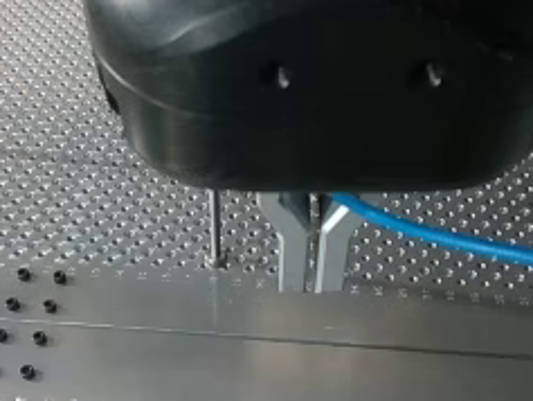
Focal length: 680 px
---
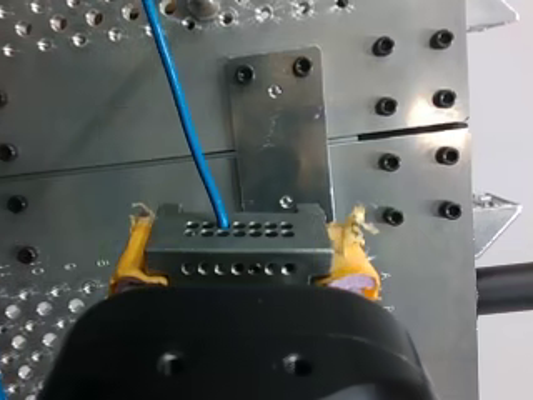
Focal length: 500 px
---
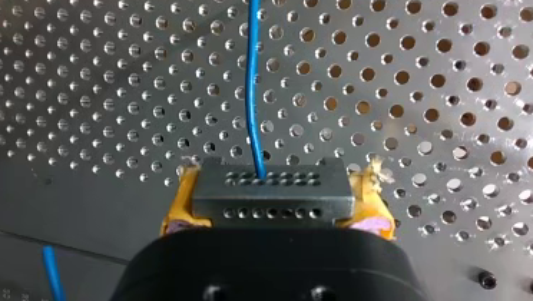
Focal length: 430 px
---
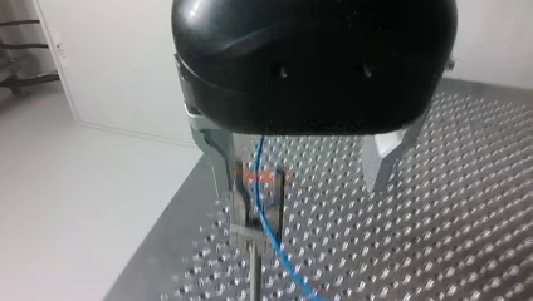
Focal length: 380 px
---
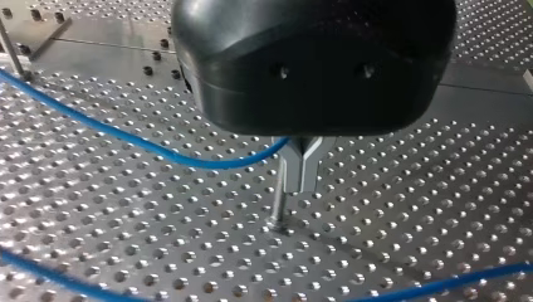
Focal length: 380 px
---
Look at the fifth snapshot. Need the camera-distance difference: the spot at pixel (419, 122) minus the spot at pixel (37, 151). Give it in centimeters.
6.7
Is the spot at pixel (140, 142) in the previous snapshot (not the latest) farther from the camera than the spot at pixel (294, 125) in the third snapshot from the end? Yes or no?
Yes
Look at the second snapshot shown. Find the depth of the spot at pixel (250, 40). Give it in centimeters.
26.8
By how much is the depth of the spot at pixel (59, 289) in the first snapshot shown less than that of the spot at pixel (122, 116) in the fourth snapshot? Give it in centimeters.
104.8
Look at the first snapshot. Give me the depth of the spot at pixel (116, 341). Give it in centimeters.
52.8
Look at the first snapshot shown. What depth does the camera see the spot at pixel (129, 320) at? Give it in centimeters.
54.1
